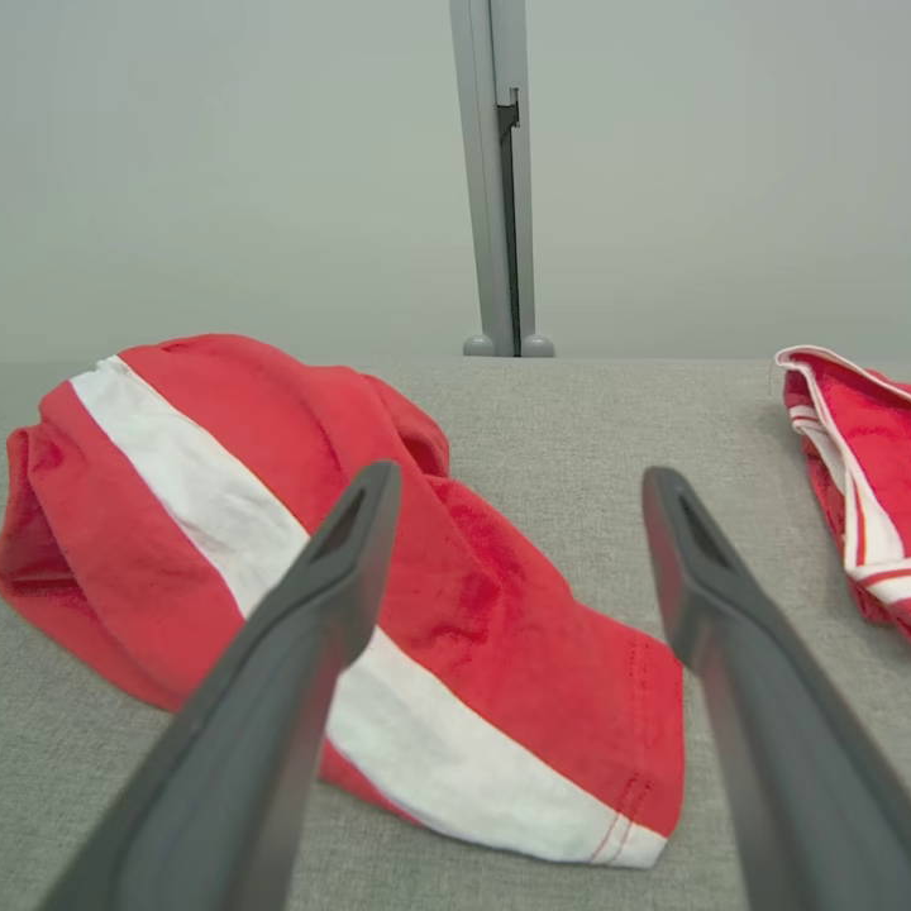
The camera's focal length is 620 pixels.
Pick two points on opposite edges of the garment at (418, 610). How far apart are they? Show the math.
True size ≈ 26.1 cm
Opposite edges: (18, 430), (681, 729)
Size in pixels = √((681 − 18)² + (729 − 430)²) = 727 px
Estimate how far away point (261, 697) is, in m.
0.07
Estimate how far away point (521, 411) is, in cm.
37.2
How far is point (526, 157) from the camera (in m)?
0.62
